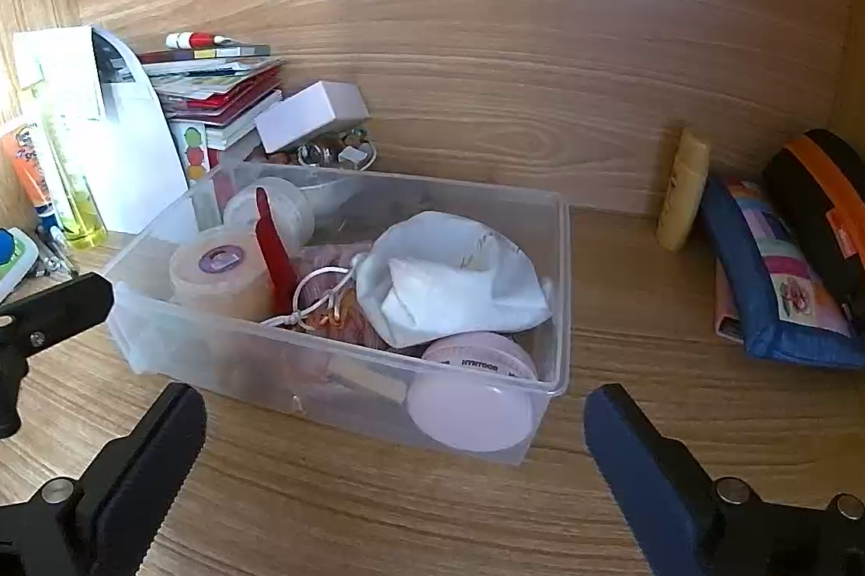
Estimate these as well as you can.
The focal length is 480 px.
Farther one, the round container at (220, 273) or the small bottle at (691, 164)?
small bottle
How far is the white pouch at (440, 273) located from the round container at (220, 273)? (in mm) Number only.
122
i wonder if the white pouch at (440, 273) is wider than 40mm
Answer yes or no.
Yes.
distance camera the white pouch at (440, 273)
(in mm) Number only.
220
